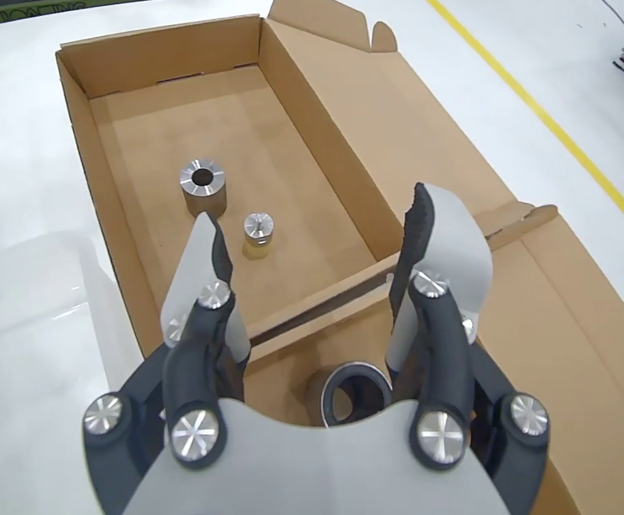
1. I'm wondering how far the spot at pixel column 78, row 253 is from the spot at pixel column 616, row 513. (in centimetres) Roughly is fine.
Close to 45 centimetres.
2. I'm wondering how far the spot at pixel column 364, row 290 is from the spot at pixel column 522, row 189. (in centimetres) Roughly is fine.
Close to 130 centimetres.
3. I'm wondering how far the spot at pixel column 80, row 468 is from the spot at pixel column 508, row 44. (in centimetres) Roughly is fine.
Close to 239 centimetres.
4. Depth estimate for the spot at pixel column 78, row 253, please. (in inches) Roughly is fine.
Estimated at 8 inches.
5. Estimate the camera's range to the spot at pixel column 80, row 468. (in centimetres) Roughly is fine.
25 centimetres from the camera.
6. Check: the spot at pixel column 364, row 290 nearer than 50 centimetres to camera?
Yep
